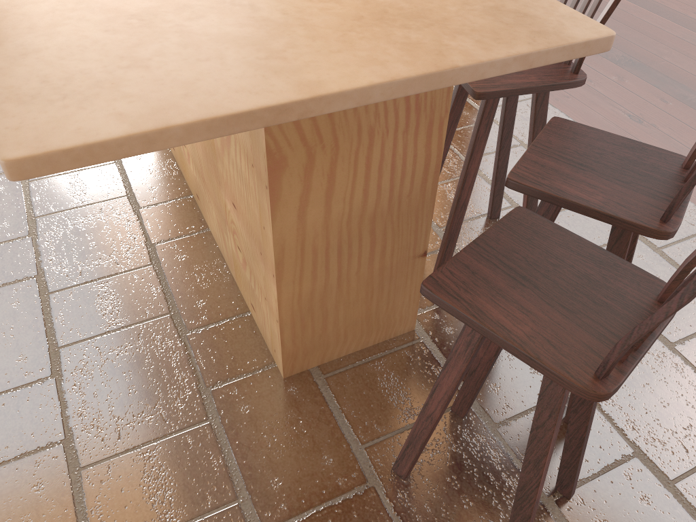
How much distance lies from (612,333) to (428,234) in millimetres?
853

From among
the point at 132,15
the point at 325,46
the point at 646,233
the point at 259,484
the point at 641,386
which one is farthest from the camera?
the point at 641,386

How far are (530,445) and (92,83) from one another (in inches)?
46.4

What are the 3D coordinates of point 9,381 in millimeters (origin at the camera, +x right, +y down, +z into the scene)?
(-1168, 416, 2078)

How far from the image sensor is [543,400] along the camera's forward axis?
1293 mm

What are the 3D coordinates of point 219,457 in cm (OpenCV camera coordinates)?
(-40, 62, 189)

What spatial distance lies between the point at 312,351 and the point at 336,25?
1.17m

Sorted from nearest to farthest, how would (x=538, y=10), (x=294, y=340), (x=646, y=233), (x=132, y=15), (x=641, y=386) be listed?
(x=132, y=15), (x=538, y=10), (x=646, y=233), (x=294, y=340), (x=641, y=386)

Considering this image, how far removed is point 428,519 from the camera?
177 centimetres

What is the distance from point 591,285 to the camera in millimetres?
1285

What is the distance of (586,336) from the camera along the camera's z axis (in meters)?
1.18

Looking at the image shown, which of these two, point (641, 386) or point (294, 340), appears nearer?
point (294, 340)

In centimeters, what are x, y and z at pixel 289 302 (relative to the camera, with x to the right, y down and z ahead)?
(-18, 13, 187)

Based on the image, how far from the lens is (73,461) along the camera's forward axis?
187 centimetres

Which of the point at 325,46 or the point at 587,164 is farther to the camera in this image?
the point at 587,164

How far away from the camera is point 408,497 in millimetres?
1815

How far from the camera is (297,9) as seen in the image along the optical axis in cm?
131

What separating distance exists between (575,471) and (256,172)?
1230 millimetres

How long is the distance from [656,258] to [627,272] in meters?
1.51

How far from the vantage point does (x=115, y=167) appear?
119 inches

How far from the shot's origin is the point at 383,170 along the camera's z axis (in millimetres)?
1695

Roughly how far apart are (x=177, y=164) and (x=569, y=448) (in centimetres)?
226

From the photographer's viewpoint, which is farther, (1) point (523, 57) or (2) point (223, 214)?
(2) point (223, 214)
